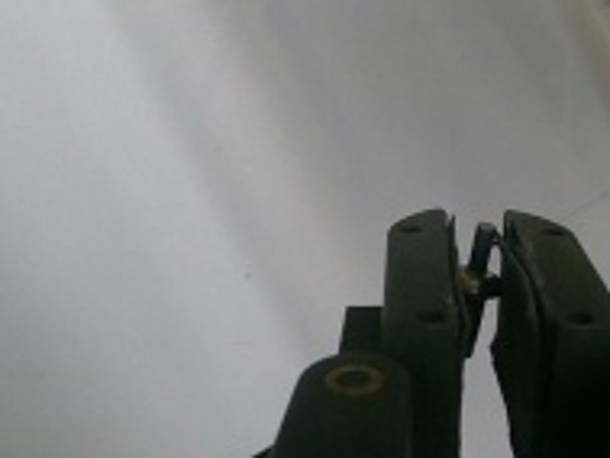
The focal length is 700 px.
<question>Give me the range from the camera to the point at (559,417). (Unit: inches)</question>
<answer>roughly 3.0 in</answer>
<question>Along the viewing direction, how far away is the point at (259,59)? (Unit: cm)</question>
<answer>roughly 26.9 cm</answer>
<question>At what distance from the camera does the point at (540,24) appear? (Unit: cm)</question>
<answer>roughly 26.7 cm</answer>
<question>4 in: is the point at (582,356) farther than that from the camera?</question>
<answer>no</answer>
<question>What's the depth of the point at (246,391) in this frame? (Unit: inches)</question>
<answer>roughly 10.7 in</answer>
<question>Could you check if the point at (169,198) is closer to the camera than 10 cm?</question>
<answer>no</answer>
